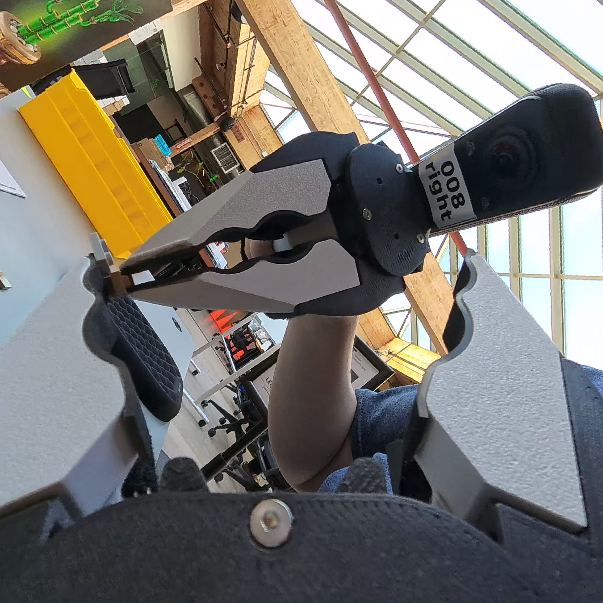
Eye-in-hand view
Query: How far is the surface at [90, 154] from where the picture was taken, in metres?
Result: 0.516 metres
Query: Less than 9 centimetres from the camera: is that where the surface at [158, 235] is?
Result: No
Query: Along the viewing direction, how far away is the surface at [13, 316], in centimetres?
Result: 22.5 centimetres
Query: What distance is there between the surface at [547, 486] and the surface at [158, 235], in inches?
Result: 4.9 inches
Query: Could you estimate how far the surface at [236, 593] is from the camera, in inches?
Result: 1.8 inches
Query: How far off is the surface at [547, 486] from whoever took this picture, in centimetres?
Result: 6.3 centimetres
